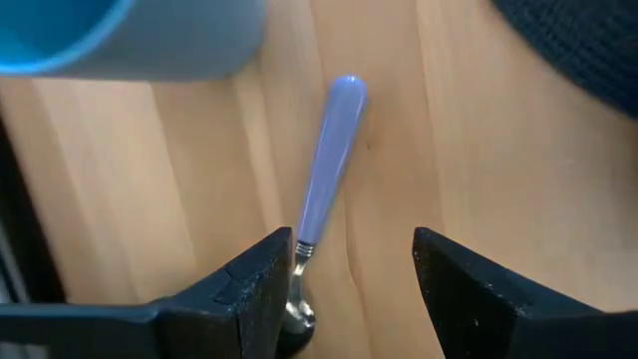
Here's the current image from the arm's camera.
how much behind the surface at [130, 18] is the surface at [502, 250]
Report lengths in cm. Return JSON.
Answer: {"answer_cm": 9.7}
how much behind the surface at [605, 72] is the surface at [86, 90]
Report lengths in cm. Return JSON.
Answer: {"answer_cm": 4.2}
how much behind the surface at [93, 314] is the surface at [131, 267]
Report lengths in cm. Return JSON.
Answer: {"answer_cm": 16.8}
